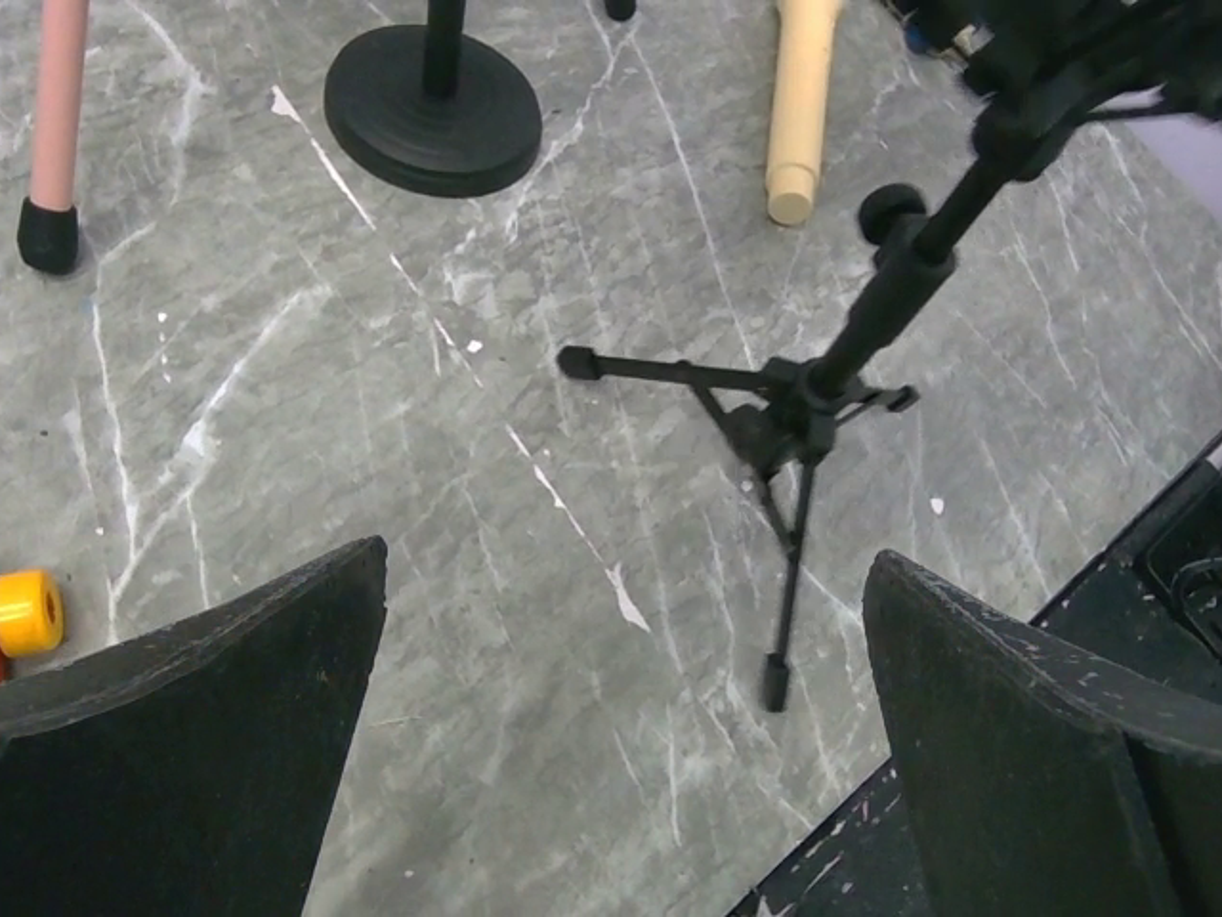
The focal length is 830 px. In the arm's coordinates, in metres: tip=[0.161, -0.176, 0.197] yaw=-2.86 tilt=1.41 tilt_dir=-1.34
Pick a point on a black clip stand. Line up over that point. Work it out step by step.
Black clip stand: at (430, 106)
Where the gripper would land: (473, 746)
Offset right in the picture ≈ -0.061 m
Offset up in the picture ≈ 0.301 m
Picture right, in the arm's axes = (cos(yaw), sin(yaw)) = (cos(-2.86), sin(-2.86)) = (-0.961, -0.278)
Picture up, in the arm's axes = (-sin(yaw), cos(yaw)) = (0.278, -0.961)
Move = offset right · picture right + offset up · picture up = -0.061 · (-0.961, -0.278) + 0.301 · (0.278, -0.961) = (0.142, -0.272) m
Goal = tip + move = (0.161, -0.176) + (0.142, -0.272) = (0.303, -0.448) m
Distance to move = √(0.142² + (-0.272)²) = 0.307 m
Lined up to begin with (within 0.02 m)? 0.307 ≥ 0.02, so no
